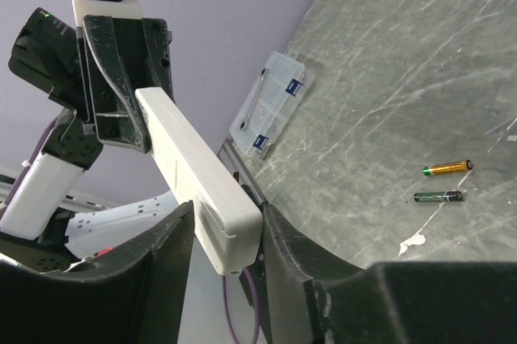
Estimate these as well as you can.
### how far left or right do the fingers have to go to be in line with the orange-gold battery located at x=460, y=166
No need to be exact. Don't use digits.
Twenty-two centimetres to the right.

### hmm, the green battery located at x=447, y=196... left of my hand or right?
Right.

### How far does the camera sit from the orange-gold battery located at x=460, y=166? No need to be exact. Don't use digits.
Thirty centimetres.

